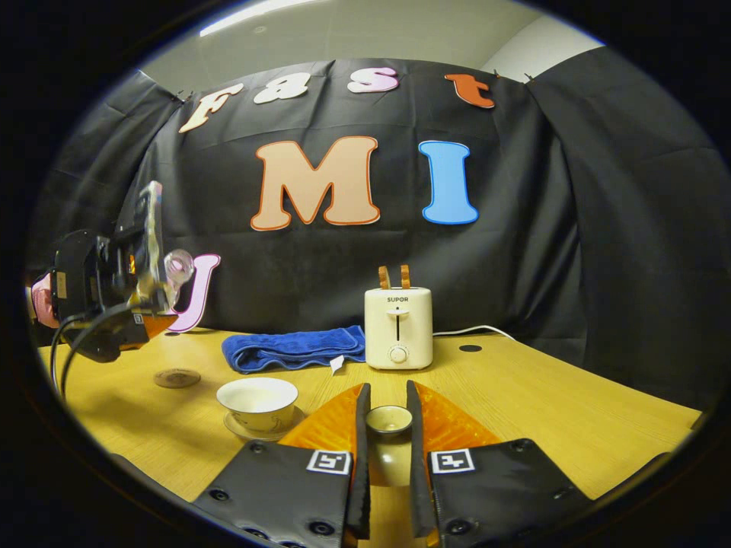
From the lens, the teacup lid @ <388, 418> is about 92 mm away.
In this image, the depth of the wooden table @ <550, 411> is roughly 215 mm.
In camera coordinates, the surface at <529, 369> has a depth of 389 mm.
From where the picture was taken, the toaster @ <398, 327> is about 476 mm away.
